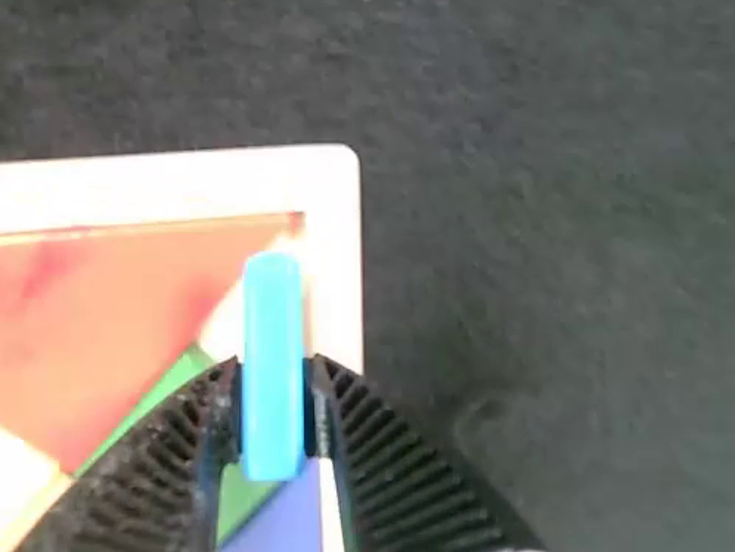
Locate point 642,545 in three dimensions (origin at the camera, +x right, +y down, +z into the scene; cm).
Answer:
(8.3, 8.2, 20.9)

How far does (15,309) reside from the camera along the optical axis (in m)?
0.12

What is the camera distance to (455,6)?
0.464 feet

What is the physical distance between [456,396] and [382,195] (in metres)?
0.06

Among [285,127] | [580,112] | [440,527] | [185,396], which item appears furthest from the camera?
[580,112]

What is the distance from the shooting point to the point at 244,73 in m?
0.13

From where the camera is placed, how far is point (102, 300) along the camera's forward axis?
0.423ft

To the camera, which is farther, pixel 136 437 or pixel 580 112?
pixel 580 112

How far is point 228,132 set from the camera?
133mm

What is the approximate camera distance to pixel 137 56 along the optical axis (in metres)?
0.12

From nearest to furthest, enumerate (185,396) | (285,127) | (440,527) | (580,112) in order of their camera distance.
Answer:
(440,527) → (185,396) → (285,127) → (580,112)

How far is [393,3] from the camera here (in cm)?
13.7

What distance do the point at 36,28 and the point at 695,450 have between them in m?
0.20

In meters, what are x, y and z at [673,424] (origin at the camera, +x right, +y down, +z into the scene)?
(0.087, 0.042, 0.198)

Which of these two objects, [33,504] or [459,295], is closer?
[33,504]

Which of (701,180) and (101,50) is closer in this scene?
(101,50)

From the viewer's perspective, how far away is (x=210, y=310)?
137 mm

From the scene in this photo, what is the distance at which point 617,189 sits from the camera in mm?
168

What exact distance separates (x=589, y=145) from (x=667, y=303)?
2.03 inches

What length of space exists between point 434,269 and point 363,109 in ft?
0.13

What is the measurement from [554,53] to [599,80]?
0.01 m

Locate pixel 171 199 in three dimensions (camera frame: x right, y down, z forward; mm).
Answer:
(-38, -15, 128)

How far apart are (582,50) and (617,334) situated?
0.239 feet
